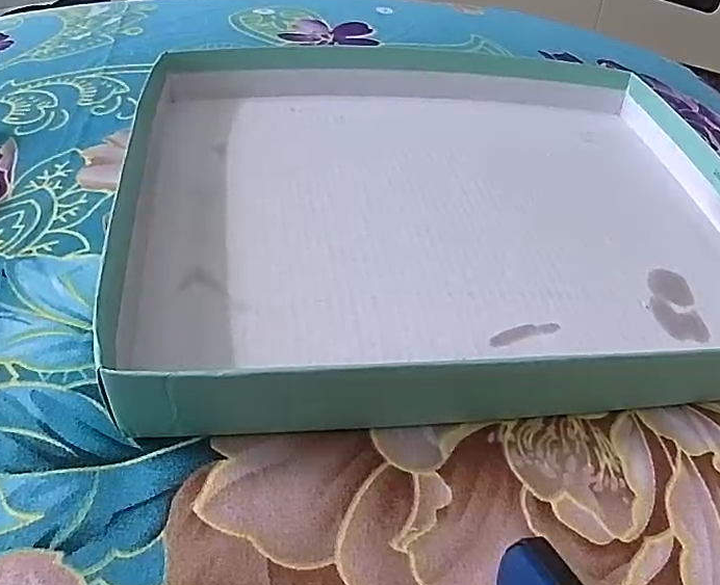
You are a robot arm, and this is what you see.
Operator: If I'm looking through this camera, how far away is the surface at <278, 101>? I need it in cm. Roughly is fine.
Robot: 34
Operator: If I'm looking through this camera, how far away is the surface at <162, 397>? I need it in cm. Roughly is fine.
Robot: 17
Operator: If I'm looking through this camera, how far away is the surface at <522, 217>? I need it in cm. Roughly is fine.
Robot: 28
